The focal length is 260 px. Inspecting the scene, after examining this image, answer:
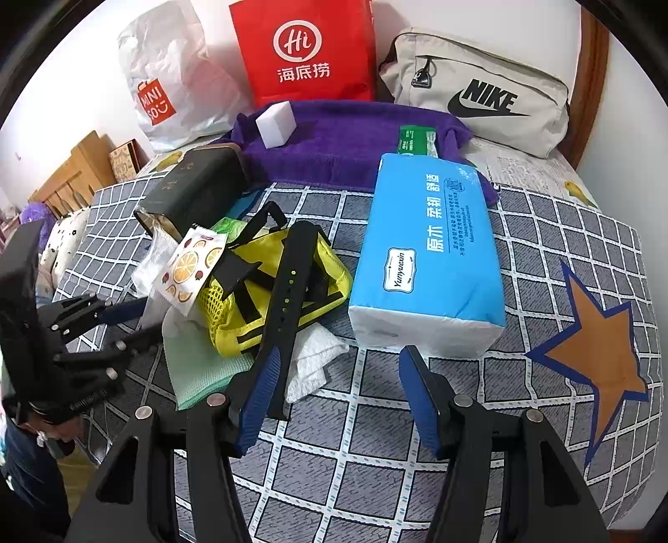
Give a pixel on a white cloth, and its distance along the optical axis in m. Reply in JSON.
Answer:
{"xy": [313, 363], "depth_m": 0.157}

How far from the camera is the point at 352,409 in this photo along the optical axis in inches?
5.94

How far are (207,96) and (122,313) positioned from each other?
41.2 centimetres

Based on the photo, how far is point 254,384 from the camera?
0.274ft

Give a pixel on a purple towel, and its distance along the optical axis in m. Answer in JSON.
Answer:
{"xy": [342, 141], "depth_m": 0.324}

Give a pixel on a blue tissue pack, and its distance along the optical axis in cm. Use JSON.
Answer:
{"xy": [425, 250], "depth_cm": 13.9}

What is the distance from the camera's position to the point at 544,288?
0.592 feet

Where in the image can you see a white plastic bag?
[166,84]

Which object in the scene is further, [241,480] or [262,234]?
[262,234]

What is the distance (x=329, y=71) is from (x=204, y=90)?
229 mm

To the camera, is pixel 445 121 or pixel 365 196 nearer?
pixel 365 196

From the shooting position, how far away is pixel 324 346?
161 millimetres

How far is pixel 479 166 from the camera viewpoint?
0.286m

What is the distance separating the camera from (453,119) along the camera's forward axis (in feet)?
0.992

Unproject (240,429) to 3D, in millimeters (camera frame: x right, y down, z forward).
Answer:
(-30, 45, 66)

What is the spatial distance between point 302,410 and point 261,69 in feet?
1.714

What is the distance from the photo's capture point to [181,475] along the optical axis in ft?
0.405

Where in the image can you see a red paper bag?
(304, 50)

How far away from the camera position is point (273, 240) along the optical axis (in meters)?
0.188

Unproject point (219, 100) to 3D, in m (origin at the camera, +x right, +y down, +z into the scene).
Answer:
(-0.226, -0.347, 0.358)

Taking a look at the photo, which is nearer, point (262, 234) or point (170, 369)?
point (170, 369)

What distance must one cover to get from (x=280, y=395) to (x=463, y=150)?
373mm

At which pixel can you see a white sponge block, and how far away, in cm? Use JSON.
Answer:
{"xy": [275, 123], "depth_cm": 29.4}
